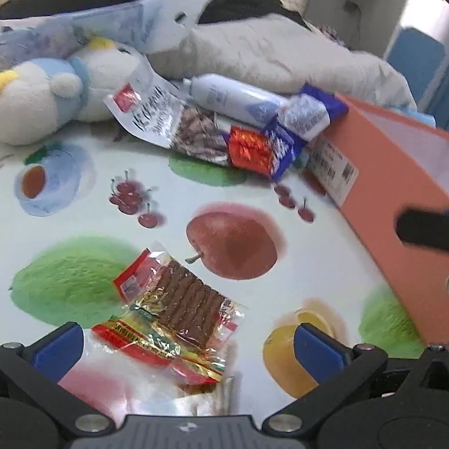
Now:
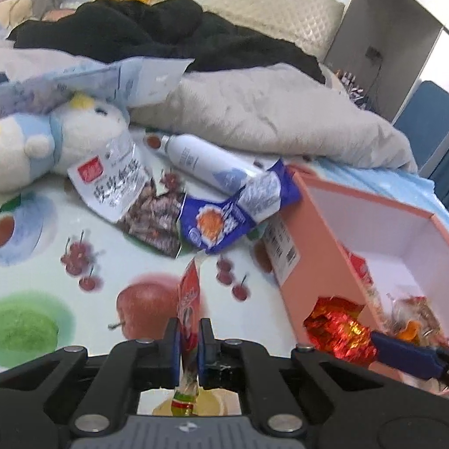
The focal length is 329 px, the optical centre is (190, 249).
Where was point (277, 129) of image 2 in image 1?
[290, 69]
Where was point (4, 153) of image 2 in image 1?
[28, 94]
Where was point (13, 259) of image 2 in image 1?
[52, 207]
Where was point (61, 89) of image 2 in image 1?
[77, 33]
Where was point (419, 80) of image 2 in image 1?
[400, 27]
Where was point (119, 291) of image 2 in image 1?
[186, 223]
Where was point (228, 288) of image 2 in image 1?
[294, 211]
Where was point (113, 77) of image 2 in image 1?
[134, 16]
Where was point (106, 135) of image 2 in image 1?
[135, 71]
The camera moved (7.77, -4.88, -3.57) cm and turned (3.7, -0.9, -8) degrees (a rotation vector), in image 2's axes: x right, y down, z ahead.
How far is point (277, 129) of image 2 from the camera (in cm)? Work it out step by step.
Same point in image 1: (290, 69)
Lens distortion: too large to triangulate
Depth by eye ≈ 61.5 cm
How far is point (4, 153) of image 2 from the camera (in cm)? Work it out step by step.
Same point in image 1: (28, 94)
Lens distortion: too large to triangulate
Depth by eye ≈ 32.7 cm
